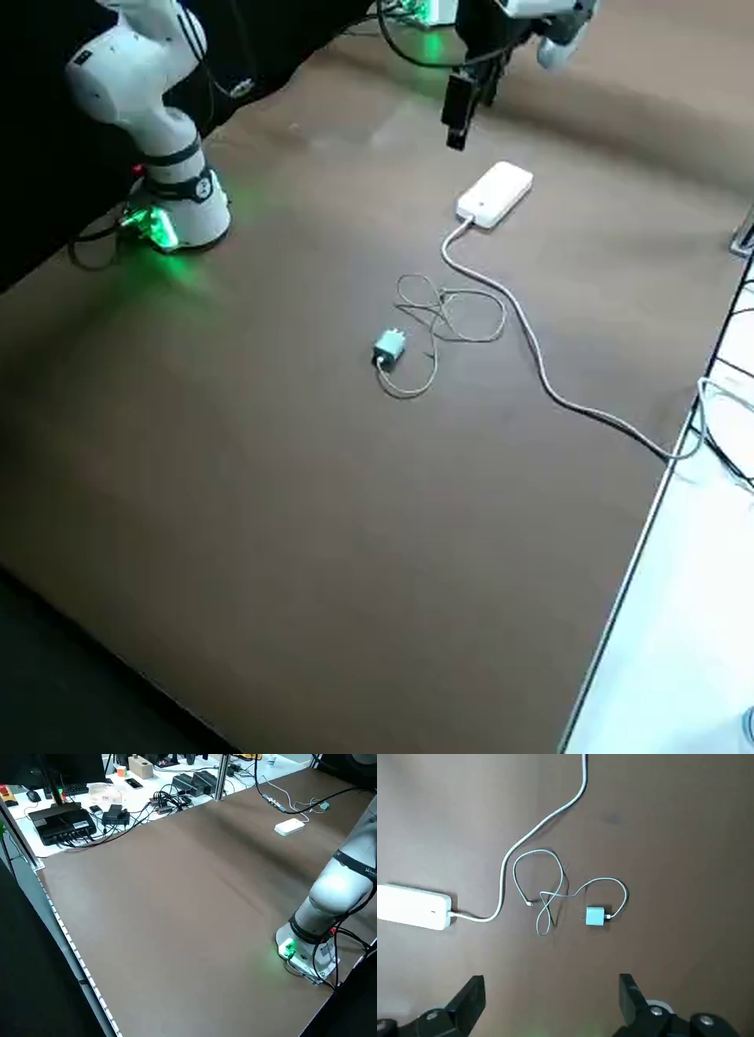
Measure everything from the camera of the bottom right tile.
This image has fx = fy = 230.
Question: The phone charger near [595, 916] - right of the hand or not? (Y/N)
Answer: Y.

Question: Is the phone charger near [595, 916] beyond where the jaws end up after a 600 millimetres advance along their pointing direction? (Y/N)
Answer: N.

